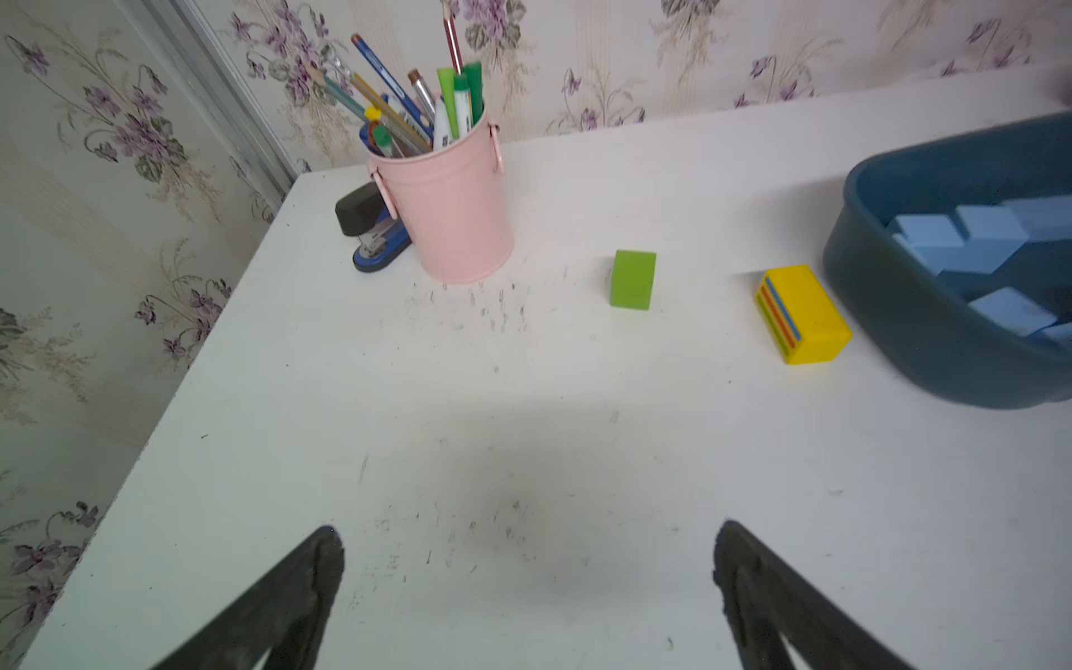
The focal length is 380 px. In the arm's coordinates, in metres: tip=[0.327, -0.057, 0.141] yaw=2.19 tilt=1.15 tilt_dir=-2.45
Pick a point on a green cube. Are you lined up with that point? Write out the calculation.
Green cube: pixel (634, 263)
Where the gripper would land if lowered vertically: (570, 597)
Error right in the image: about 0.064 m
Error up in the image: about 0.190 m
Image right, in the arm's axes = (cos(yaw), sin(yaw)) = (cos(2.19), sin(2.19)) = (-0.580, 0.814)
Image up, in the arm's axes = (-sin(yaw), cos(yaw)) = (-0.814, -0.580)
Move = error right * image right + error up * image up = 0.064 * (-0.580, 0.814) + 0.190 * (-0.814, -0.580) = (-0.192, -0.058) m
New position = tip + move = (0.327, -0.057) + (-0.192, -0.058) = (0.135, -0.115) m
Length of the move = sqrt((-0.192)^2 + (-0.058)^2) = 0.201 m
Lined up (within 0.02 m)? 0.201 >= 0.02, so no
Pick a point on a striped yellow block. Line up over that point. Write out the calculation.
Striped yellow block: pixel (809, 329)
Where the gripper would land if lowered vertically: (570, 597)
Error right in the image: about 0.157 m
Error up in the image: about 0.122 m
Image right, in the arm's axes = (cos(yaw), sin(yaw)) = (cos(2.19), sin(2.19)) = (-0.580, 0.814)
Image up, in the arm's axes = (-sin(yaw), cos(yaw)) = (-0.814, -0.580)
Move = error right * image right + error up * image up = 0.157 * (-0.580, 0.814) + 0.122 * (-0.814, -0.580) = (-0.190, 0.057) m
New position = tip + move = (0.327, -0.057) + (-0.190, 0.057) = (0.137, 0.000) m
Length of the move = sqrt((-0.190)^2 + 0.057^2) = 0.198 m
Lined up before the move (within 0.02 m)? 0.198 >= 0.02, so no
